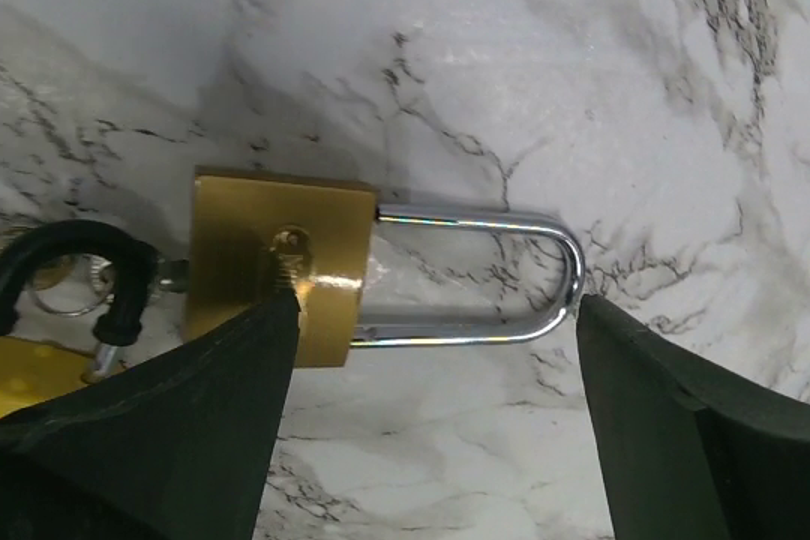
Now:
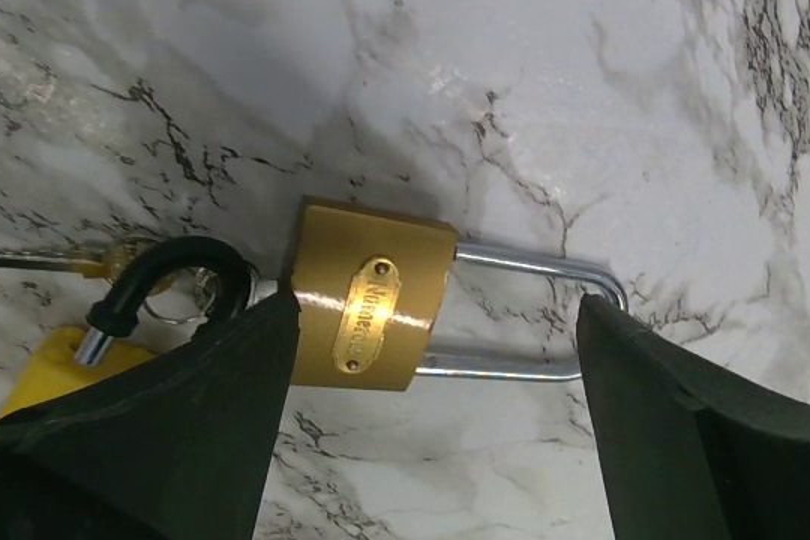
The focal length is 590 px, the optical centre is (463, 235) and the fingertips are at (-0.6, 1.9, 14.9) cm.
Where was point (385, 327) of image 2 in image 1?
[308, 301]
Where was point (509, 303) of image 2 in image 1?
[452, 264]
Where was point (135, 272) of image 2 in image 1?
[5, 265]
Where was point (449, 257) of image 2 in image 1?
[371, 221]
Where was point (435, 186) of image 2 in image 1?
[349, 144]
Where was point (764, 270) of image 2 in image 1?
[735, 207]
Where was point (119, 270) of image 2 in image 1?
out of view
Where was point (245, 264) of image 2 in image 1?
[143, 246]
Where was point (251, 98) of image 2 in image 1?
[120, 62]
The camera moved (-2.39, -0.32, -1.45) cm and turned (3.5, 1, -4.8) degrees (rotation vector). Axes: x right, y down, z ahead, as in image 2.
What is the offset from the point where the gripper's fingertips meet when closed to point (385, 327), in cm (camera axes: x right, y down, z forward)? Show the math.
In image 1: (308, 301)
Lens distortion: small
Corrected for the turn = (308, 301) rotated by (-3.5, -1, 4.8) degrees = (289, 324)
Shift in x = 289 - 385 = -96 px
Pixels from centre = 289 - 463 = -174 px
Depth = (focal length × move right - pixels from centre × move ahead) / shift = (590 × (-2.39) - (-174) × (-1.45)) / (-96) = (-1410.1 - 252.3) / (-96) = -1662.4 / (-96) = 17.3 cm
Right of the camera = (x - centre x) × depth / focal length = (385 - 463) × 17.3 / 590 = -2.3 cm
Down from the camera = (y - centre y) × depth / focal length = (327 - 235) × 17.3 / 590 = 2.7 cm
From the fingertips = (right, down, depth) - fingertips = (-2.3, 2.7, 17.3) - (-0.6, 1.9, 14.9) = (-1.7, 0.8, 2.4) cm
Would the fingertips close on that exact spot? no
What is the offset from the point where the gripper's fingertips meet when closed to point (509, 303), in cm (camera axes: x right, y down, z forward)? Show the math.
In image 1: (452, 264)
Lens distortion: small
Corrected for the turn = (452, 264) rotated by (-3.5, -1, 4.8) degrees = (438, 299)
Shift in x = 438 - 509 = -71 px
Pixels from centre = 438 - 463 = -25 px
Depth = (focal length × move right - pixels from centre × move ahead) / shift = (590 × (-2.39) - (-25) × (-1.45)) / (-71) = (-1410.1 - 36.25) / (-71) = -1446.35 / (-71) = 20.4 cm
Right of the camera = (x - centre x) × depth / focal length = (509 - 463) × 20.4 / 590 = 1.6 cm
Down from the camera = (y - centre y) × depth / focal length = (303 - 235) × 20.4 / 590 = 2.4 cm
From the fingertips = (right, down, depth) - fingertips = (1.6, 2.4, 20.4) - (-0.6, 1.9, 14.9) = (2.2, 0.5, 5.5) cm
Would the fingertips close on that exact spot? no
